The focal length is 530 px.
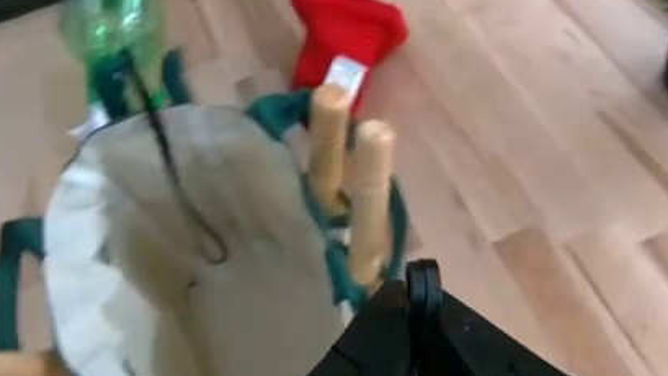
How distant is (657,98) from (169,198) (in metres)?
0.389

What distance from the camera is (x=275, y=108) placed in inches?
10.94

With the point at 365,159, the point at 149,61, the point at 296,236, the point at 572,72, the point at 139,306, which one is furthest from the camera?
the point at 149,61

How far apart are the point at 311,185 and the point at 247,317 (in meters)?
0.151

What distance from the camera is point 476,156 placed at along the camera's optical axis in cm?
42.1

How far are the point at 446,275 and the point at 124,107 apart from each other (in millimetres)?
232

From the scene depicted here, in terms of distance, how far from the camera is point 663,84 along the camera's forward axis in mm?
428

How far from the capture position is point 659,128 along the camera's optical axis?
40.6 cm

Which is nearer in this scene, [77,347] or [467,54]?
[77,347]

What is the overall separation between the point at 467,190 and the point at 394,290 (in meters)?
0.320

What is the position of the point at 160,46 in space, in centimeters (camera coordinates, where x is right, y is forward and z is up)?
(-16.7, 52.9, 13.7)

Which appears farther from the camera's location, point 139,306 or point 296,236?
point 296,236

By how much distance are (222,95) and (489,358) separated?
464 millimetres

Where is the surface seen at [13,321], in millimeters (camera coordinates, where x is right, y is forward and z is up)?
(-161, 272, -67)

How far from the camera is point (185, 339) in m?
0.363

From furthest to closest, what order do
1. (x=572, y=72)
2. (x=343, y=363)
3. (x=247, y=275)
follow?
(x=572, y=72) → (x=247, y=275) → (x=343, y=363)

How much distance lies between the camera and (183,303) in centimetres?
38.7

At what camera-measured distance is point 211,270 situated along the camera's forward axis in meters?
0.402

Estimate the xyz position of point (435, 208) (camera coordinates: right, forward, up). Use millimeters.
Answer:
(78, 400, -16)

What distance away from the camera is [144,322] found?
28.7cm

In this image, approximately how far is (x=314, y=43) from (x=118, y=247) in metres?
0.229

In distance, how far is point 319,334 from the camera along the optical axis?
0.358 meters

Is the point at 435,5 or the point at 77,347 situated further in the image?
the point at 435,5
